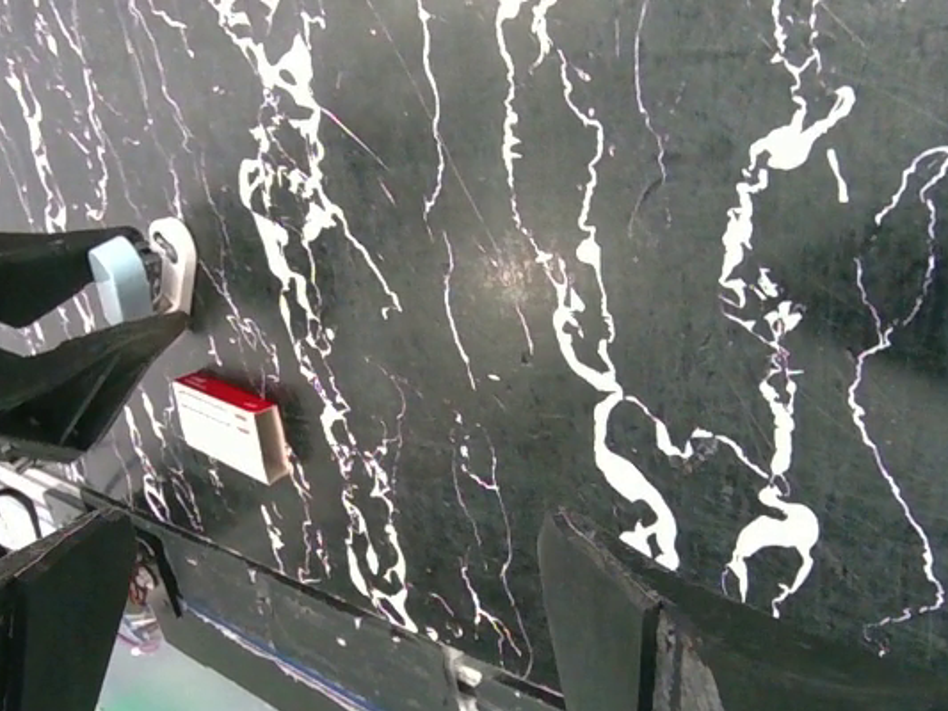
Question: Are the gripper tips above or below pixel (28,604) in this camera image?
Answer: The gripper tips appear above pixel (28,604) in the camera image.

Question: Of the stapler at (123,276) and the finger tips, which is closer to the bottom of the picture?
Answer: The finger tips are nearer the bottom of the picture than the stapler at (123,276).

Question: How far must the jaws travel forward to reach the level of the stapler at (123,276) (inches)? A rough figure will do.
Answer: I'd say 7 in.

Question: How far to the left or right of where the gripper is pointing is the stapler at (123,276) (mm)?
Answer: My estimate is 96 mm left.

